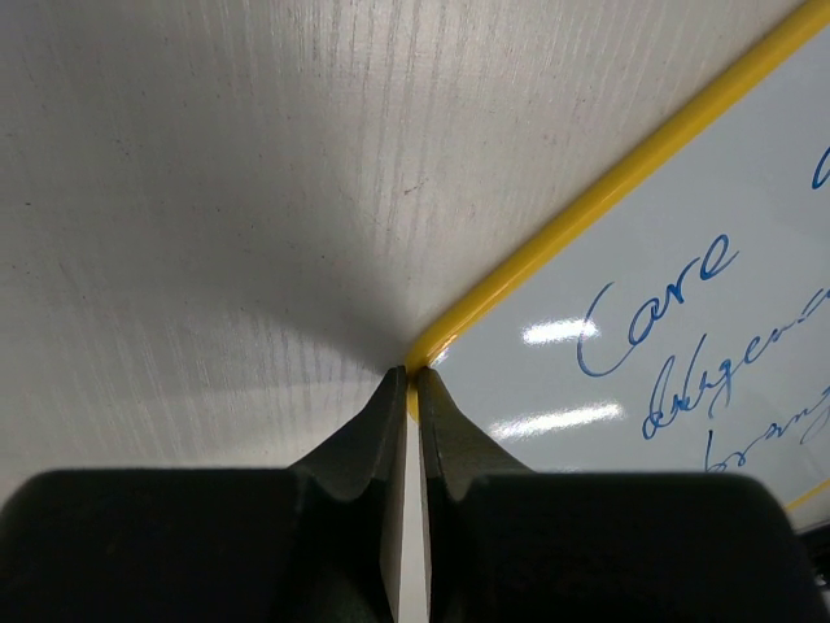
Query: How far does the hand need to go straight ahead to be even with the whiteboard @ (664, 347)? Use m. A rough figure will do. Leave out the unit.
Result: 0.03
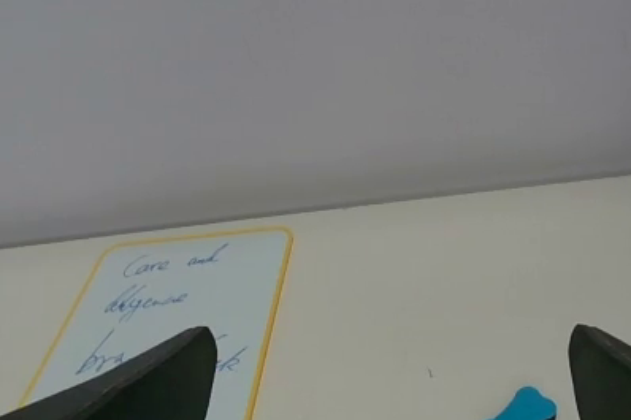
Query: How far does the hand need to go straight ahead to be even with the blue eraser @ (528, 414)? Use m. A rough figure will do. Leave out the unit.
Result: 0.17
